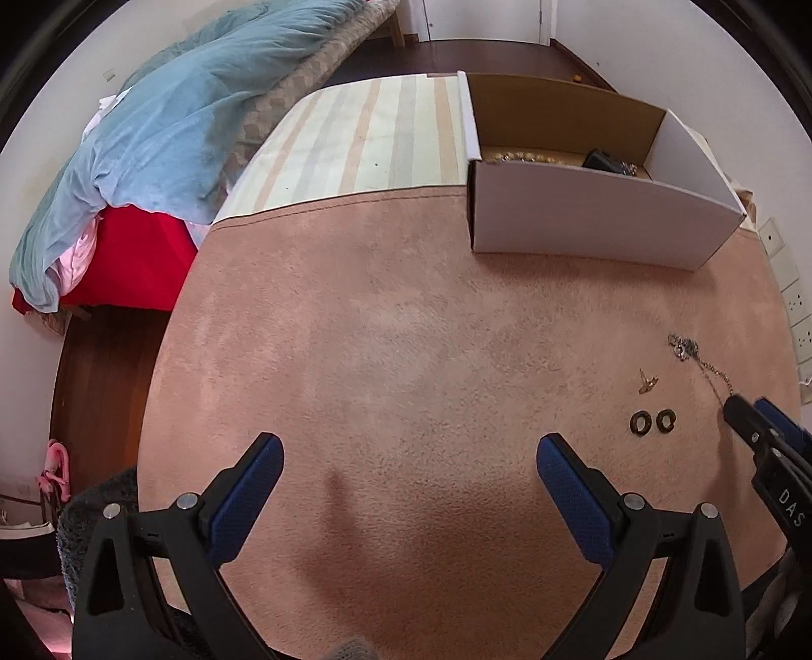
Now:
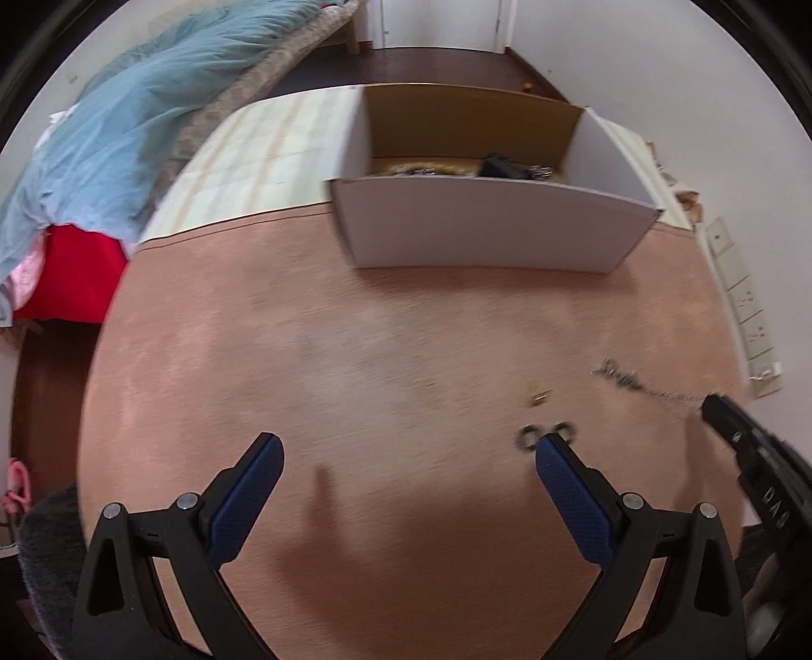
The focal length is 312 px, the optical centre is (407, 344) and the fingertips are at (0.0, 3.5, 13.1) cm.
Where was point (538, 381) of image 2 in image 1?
[645, 370]
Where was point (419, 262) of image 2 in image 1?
[537, 249]
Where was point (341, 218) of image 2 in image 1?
[474, 200]
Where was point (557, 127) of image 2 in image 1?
[643, 125]
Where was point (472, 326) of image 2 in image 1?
[588, 314]
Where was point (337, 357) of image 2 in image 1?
[463, 340]
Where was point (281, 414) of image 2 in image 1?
[403, 399]
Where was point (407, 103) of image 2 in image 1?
[507, 93]
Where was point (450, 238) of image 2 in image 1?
[571, 228]
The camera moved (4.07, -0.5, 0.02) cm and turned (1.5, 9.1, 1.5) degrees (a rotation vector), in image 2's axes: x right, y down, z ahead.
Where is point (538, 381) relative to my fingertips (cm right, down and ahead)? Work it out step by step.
Match in image 1: (645, 370)
Lens distortion: too large to triangulate
Estimated depth ~ 15.8 cm
Right of the camera ~ 7.1 cm
Down from the camera ~ 2.0 cm
From the fingertips = (right, down, depth) - fingertips = (7.1, 2.0, 15.8) - (0.0, 3.5, 13.1) = (7.1, -1.5, 2.7) cm
Between the fingers? no
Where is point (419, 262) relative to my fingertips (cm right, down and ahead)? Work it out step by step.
Match in image 1: (537, 249)
Lens distortion: too large to triangulate
Estimated depth ~ 17.9 cm
Right of the camera = (x - centre x) * depth / focal length = (419 - 407) * 17.9 / 312 = 0.7 cm
Down from the camera = (y - centre y) * depth / focal length = (262 - 344) * 17.9 / 312 = -4.7 cm
From the fingertips = (right, down, depth) - fingertips = (0.7, -4.7, 17.9) - (0.0, 3.5, 13.1) = (0.7, -8.2, 4.8) cm
Between the fingers? no
